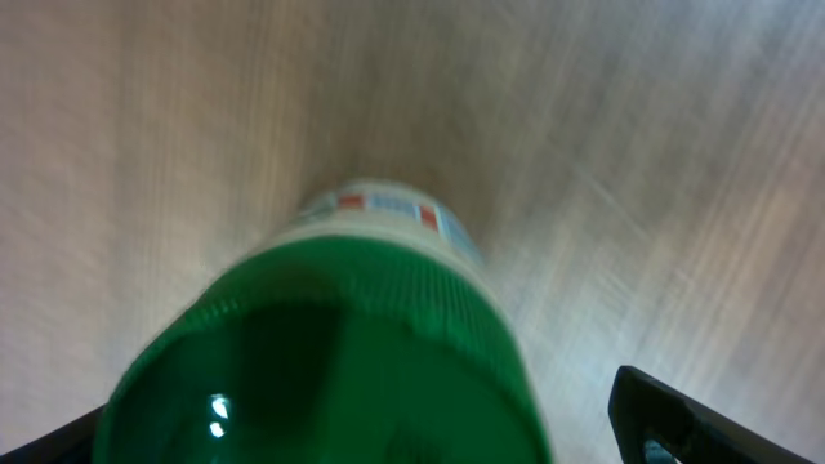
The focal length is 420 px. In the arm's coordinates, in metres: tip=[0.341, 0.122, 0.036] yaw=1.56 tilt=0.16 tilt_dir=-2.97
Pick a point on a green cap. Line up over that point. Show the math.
Green cap: pixel (335, 361)
Spot straight below the gripper: (413, 294)
Error right in the image ~ -0.008 m
Error up in the image ~ 0.028 m (as if seen from straight overhead; perspective puts the point's pixel below the landing spot)
Image right, in the arm's axes = (cos(yaw), sin(yaw)) = (cos(1.56), sin(1.56)) = (0.011, 1.000)
Image up, in the arm's axes = (-sin(yaw), cos(yaw)) = (-1.000, 0.011)
Move = error right * image right + error up * image up = -0.008 * (0.011, 1.000) + 0.028 * (-1.000, 0.011) = (-0.028, -0.008) m
New position = tip + move = (0.341, 0.122) + (-0.028, -0.008) = (0.313, 0.114) m
Length of the move = sqrt((-0.028)**2 + (-0.008)**2) = 0.029 m
Lined up before the move (within 0.02 m)? 0.029 >= 0.02, so no
